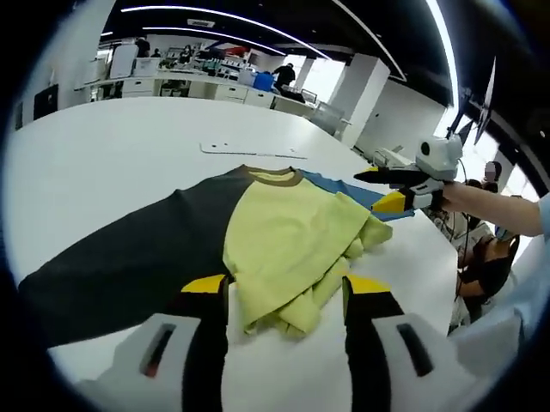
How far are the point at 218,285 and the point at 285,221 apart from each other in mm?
171

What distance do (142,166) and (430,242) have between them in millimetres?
720

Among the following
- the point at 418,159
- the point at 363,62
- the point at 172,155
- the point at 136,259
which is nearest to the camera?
the point at 136,259

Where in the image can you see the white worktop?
(103,146)

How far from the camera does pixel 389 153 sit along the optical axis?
1.963 m

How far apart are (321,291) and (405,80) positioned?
5.359m

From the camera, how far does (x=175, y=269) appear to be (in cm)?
14.5

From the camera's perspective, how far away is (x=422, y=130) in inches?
128.58

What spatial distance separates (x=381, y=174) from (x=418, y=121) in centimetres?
481.8

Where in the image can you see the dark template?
[129, 249]

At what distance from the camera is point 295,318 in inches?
5.28

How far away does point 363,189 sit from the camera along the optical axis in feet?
1.578

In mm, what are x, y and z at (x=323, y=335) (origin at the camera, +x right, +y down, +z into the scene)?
(40, 136, 143)

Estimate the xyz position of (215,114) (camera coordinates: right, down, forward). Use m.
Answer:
(-0.243, -0.307, 0.559)

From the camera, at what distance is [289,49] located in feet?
16.208

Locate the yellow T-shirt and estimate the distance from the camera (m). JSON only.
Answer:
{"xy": [288, 236], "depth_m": 0.230}

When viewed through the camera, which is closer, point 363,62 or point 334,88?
point 363,62

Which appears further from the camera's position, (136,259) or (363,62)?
(363,62)

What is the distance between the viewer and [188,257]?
16.1 centimetres

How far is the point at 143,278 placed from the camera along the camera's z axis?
0.120m
